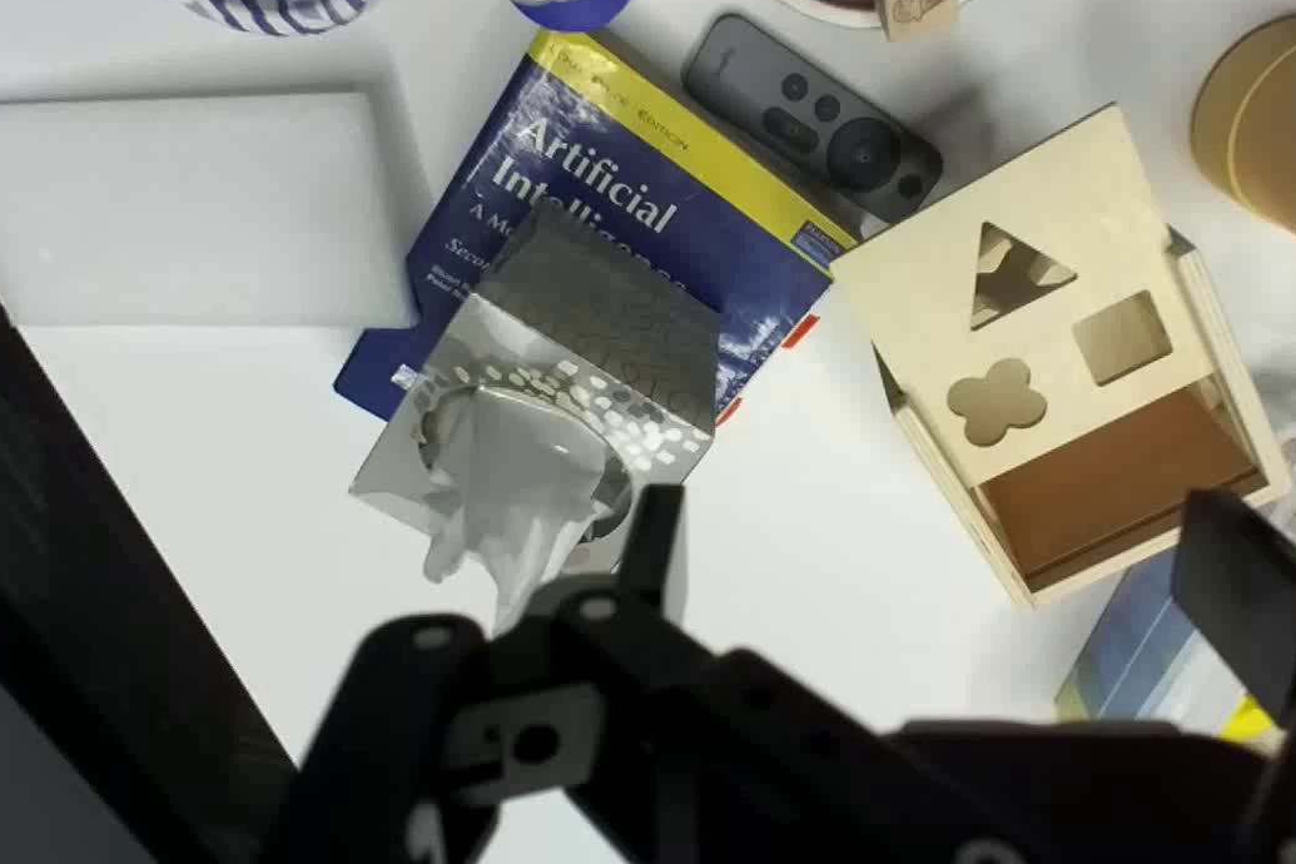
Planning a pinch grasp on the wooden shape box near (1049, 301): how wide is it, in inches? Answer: 5.4 in
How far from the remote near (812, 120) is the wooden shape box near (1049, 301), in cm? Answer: 16.0 cm
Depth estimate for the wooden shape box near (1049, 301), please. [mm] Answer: 392 mm
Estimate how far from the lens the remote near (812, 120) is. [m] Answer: 0.468 m
